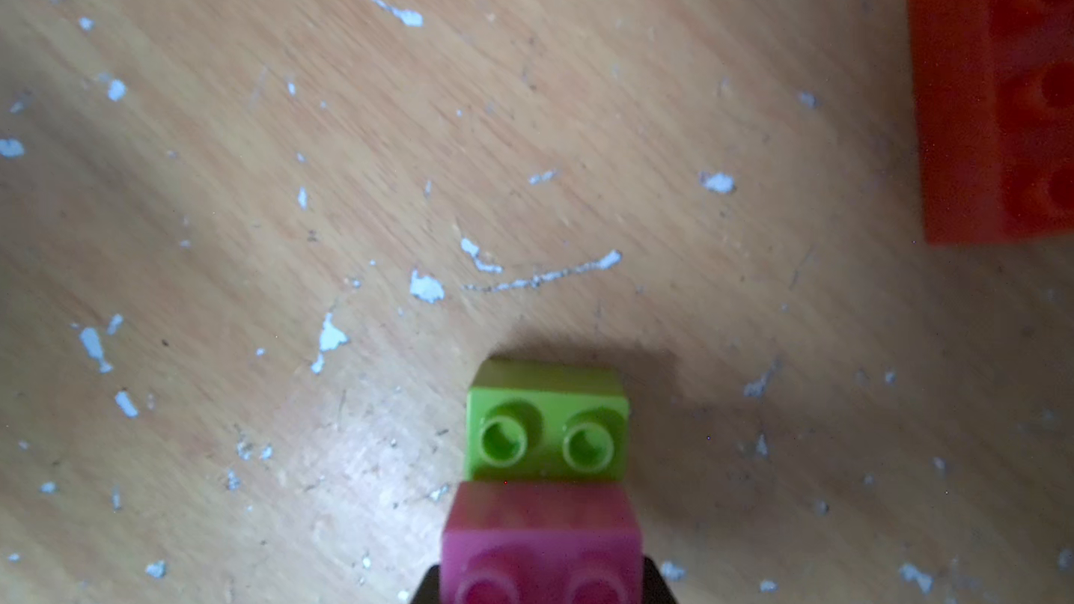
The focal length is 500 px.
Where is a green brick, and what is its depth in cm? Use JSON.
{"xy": [547, 414], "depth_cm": 9.3}
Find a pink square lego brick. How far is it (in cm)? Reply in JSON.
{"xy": [542, 573], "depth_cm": 7.6}
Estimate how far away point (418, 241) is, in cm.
11.7
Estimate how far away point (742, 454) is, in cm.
11.8
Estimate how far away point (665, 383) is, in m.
0.117
